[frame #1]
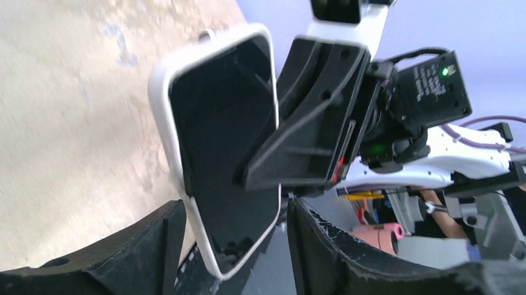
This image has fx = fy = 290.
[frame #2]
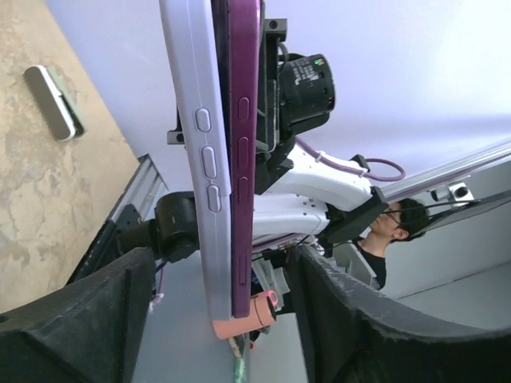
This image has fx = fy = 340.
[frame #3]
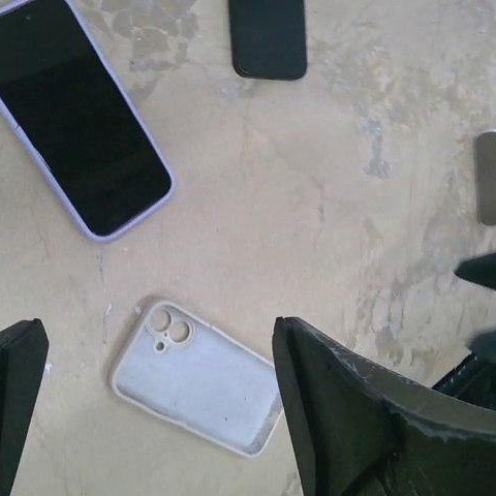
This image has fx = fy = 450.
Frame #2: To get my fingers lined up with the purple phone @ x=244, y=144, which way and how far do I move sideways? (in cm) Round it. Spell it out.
Right by one centimetre.
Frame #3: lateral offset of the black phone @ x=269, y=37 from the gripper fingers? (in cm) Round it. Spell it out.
Right by eight centimetres.
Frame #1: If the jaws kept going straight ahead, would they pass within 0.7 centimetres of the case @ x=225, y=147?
No.
